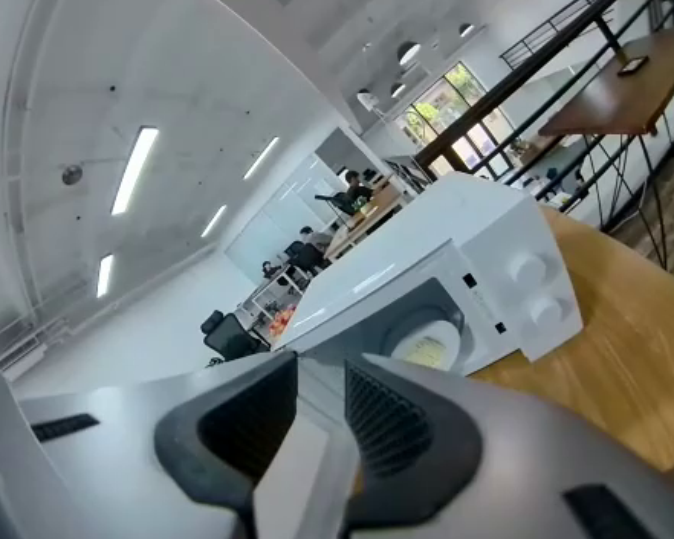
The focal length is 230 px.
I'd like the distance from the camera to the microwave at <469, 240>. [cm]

It's 22.5cm away.

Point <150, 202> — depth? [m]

The camera is 3.208m from point <150, 202>.

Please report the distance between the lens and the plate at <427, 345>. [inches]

Maybe 17.4in.

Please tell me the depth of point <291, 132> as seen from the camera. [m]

Looks like 4.463m.

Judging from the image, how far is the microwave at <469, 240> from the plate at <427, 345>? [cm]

Roughly 28.5cm.

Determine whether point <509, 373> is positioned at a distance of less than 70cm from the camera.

yes

